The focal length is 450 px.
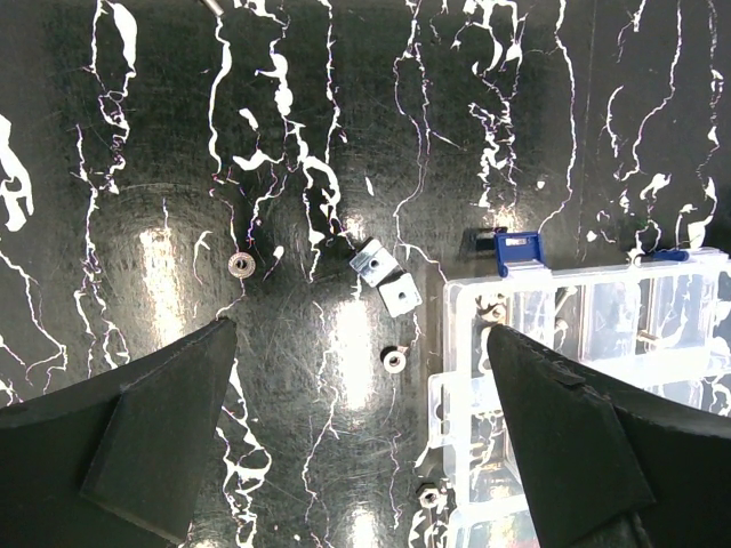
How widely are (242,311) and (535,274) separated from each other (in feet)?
0.509

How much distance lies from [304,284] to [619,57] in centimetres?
22.3

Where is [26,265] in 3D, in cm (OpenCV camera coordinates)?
(-16.3, -0.6, 21.0)

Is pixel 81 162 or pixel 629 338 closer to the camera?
pixel 81 162

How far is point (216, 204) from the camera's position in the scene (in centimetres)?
22.4

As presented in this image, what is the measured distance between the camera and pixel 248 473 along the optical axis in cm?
25.5

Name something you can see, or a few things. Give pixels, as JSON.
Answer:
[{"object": "organizer box", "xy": [594, 272]}]

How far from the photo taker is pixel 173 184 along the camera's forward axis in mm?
217

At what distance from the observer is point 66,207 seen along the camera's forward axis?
209 millimetres

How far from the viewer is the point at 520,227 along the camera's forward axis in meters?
0.262

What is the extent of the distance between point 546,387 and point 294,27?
201 millimetres

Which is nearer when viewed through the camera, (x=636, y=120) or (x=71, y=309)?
(x=71, y=309)

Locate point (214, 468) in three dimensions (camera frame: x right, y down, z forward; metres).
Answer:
(-0.086, 0.108, 0.250)

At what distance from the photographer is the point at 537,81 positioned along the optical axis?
0.247 meters

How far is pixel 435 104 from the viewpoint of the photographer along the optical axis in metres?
0.237

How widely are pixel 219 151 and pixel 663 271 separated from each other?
9.78 inches

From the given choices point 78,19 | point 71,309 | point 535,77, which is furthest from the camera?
point 535,77

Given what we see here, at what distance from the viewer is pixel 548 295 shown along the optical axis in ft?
0.791
